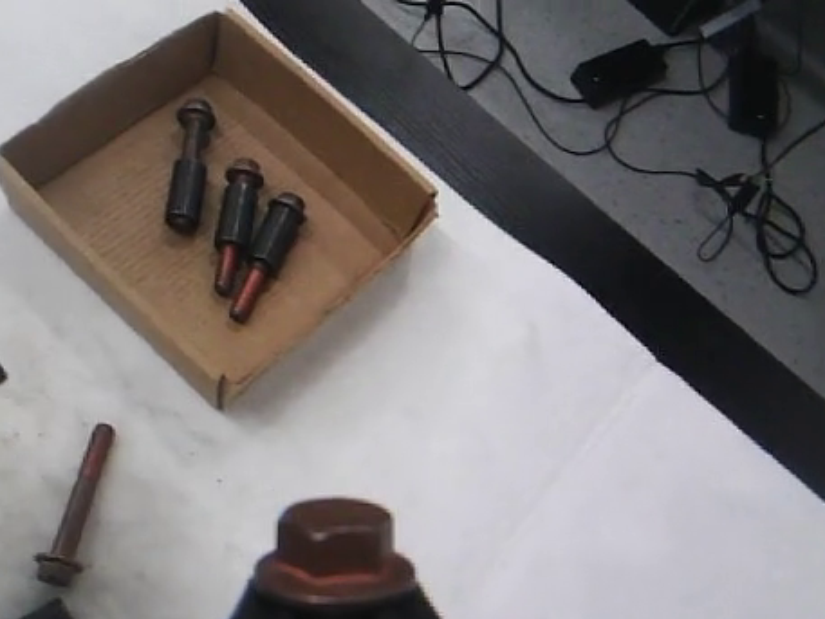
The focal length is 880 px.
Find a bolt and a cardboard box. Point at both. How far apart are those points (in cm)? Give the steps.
Bolt: at (333, 538), depth ≈ 10.1 cm
Cardboard box: at (107, 190), depth ≈ 45.5 cm
Offset in the image plane ≈ 16.7 cm
Depth offset = 45.5 - 10.1 = 35.4 cm
Total distance = √(offset in the image plane² + depth offset²) = √(16.7² + 35.4²) = 39.1 cm
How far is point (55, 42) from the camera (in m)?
0.48
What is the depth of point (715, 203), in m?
1.49
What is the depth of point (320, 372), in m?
0.44
